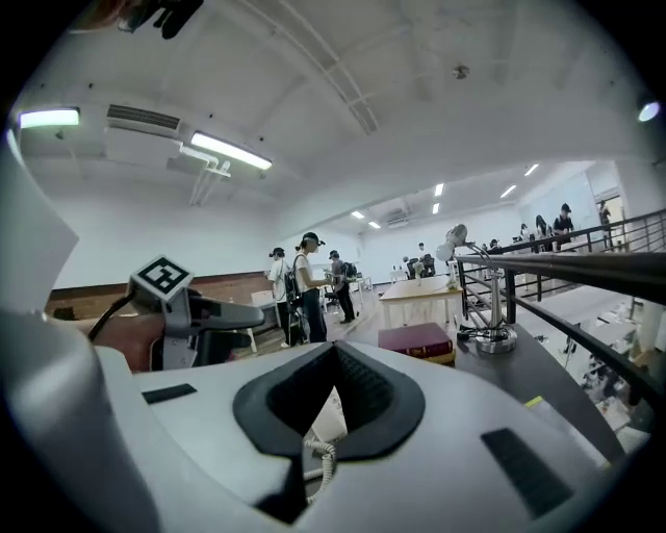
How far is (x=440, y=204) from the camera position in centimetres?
487.4

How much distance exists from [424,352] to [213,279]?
3.403 metres

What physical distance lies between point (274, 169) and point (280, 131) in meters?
0.817

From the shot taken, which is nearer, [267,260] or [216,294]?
[216,294]

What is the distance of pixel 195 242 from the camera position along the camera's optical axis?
7.583 ft

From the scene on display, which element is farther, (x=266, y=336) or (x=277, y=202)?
(x=277, y=202)

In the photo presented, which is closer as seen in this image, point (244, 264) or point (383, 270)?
point (244, 264)

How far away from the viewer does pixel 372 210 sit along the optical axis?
5.469m

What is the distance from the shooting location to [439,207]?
492.3 cm

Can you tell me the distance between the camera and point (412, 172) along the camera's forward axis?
6.815 ft

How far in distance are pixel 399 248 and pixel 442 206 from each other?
7.417ft

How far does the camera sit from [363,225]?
6244 millimetres

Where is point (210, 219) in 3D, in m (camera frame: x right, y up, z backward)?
(-2.469, 0.884, -2.569)

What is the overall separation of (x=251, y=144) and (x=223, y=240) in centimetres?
190.5

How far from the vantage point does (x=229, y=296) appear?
279.6cm

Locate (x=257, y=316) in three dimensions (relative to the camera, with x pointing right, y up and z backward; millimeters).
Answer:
(-104, -72, -192)

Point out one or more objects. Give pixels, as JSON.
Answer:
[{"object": "cord", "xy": [325, 458]}]

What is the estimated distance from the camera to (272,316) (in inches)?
137.79
